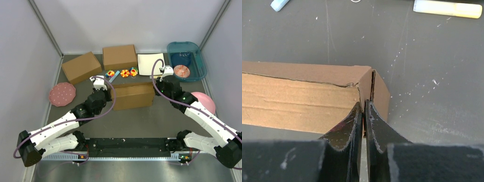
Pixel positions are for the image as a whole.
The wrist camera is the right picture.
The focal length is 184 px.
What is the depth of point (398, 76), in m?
0.338
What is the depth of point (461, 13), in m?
0.322
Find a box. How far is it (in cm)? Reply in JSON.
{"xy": [290, 98], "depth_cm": 17.1}
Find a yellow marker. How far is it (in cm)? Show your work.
Position in the image: (448, 8)
Edges: (413, 6), (481, 12)
Apparent span = sqrt((481 - 413)**2 + (12 - 6)**2) = 68 px
Actual span ~ 11.7 cm
Distance = focal length * actual span / apparent span = 184 * 11.7 / 68 = 31.7 cm
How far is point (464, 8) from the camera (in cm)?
31.9
